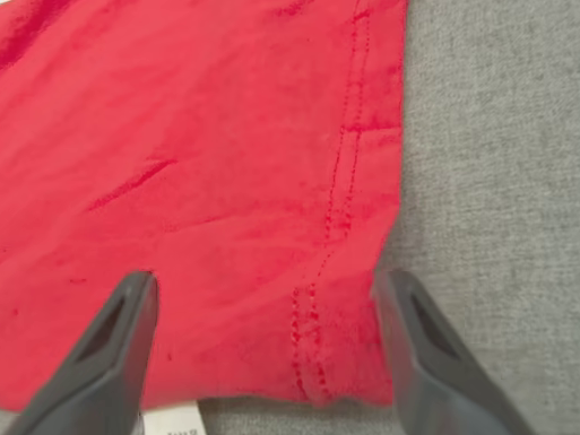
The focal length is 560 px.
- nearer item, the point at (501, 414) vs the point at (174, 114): point at (501, 414)
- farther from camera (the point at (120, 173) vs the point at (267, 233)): point at (120, 173)
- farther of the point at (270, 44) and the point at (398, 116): point at (270, 44)
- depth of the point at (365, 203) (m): 0.146
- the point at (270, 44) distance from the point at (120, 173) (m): 0.069
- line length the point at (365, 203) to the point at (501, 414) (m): 0.078
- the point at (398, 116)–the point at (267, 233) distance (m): 0.049
